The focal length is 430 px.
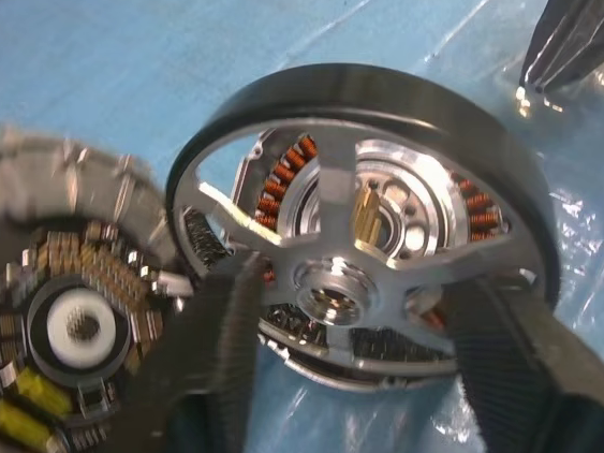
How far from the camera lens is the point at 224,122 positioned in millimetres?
89

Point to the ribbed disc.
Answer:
(57, 318)

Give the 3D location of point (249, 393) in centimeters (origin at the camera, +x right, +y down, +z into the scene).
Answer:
(-1.0, 3.1, 7.8)

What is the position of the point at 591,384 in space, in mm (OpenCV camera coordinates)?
(43, 24, 62)

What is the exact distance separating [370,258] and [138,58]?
240mm

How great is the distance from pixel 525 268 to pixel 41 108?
28.3cm

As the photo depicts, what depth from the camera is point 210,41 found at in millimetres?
269

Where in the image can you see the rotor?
[369, 222]

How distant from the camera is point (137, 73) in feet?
0.86

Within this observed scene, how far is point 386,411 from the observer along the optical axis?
14.9 cm

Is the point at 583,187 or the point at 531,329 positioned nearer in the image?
the point at 531,329

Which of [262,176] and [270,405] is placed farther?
[270,405]

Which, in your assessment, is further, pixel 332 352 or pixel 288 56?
pixel 288 56

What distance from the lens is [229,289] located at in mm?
81

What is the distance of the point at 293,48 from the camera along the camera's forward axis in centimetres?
25.4

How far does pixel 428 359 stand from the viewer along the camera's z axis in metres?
0.14

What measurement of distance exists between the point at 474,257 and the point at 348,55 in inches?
7.45

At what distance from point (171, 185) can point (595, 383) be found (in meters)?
0.10

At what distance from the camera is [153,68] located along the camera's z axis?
0.26 m
